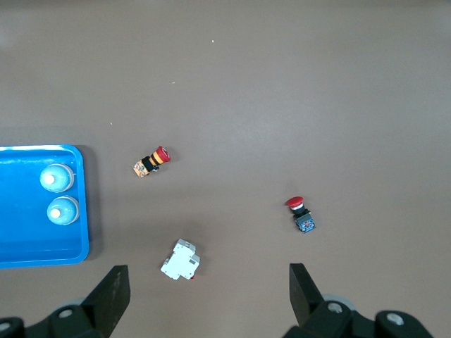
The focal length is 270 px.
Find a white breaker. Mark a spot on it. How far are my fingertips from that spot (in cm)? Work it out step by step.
Where the fingertips would meet: pixel (209, 269), depth ≈ 16.4 cm
White breaker: pixel (180, 259), depth ≈ 59.8 cm
Forward = object depth − fingertip depth = 59.8 − 16.4 = 43.4 cm
Right of the fingertips ≈ -9.1 cm
Down from the fingertips ≈ 13.7 cm
Distance = √(forward² + right² + down²) = √(43.4² + (-9.1)² + 13.7²) = 46.4 cm
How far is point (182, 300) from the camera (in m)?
0.642
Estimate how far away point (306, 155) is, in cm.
63.3
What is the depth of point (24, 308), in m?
0.627
